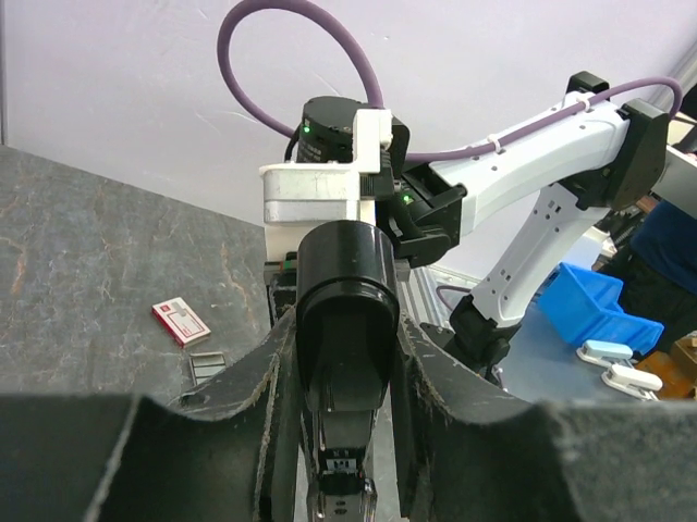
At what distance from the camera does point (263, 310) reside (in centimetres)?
61.6

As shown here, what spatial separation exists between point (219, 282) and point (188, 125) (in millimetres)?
282

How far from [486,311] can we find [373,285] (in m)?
0.494

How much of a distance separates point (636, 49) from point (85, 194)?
0.920 metres

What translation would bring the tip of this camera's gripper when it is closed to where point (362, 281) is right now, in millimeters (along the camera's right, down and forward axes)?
(4, -14, -38)

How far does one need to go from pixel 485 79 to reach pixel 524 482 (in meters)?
0.782

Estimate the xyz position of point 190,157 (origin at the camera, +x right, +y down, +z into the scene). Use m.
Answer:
(-0.287, -0.182, 0.738)

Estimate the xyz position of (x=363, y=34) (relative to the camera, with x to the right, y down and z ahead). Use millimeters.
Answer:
(12, -351, 653)

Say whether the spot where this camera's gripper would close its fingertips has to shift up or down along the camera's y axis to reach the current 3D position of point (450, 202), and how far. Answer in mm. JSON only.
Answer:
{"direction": "up", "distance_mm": 65}

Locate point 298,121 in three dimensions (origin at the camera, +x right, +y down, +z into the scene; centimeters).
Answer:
(-9.5, -23.9, 72.2)

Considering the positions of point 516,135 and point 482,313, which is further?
point 482,313

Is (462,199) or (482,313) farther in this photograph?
(482,313)

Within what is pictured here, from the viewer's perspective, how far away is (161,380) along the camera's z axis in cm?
46.5

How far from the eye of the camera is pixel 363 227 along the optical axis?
12.9 centimetres

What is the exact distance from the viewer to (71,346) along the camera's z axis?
450 mm

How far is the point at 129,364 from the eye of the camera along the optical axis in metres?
0.462

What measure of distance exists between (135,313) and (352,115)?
40.1cm

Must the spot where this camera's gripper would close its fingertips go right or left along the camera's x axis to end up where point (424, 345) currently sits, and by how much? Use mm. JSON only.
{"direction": "right", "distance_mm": 19}

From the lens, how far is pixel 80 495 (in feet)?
0.096

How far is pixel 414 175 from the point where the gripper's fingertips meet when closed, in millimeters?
235

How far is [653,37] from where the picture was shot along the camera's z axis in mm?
697

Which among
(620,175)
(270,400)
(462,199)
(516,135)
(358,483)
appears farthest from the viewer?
(620,175)

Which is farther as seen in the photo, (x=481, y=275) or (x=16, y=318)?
(x=481, y=275)

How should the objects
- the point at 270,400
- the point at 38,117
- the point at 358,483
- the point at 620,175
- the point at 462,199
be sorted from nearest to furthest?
the point at 270,400
the point at 358,483
the point at 462,199
the point at 620,175
the point at 38,117

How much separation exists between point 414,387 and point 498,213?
861 millimetres

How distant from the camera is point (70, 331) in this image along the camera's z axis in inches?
18.23

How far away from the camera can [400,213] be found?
315mm
